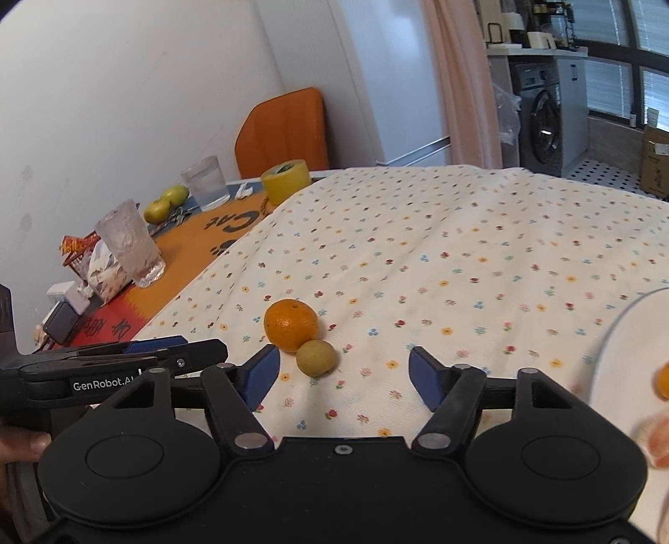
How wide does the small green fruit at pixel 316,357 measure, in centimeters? 2.9 centimeters
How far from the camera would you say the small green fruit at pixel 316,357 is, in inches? Roughly 8.2 inches from the viewpoint.
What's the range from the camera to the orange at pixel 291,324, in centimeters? That's 22.3 centimeters.
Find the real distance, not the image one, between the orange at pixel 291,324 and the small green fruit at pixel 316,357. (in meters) I'd say 0.031 meters.
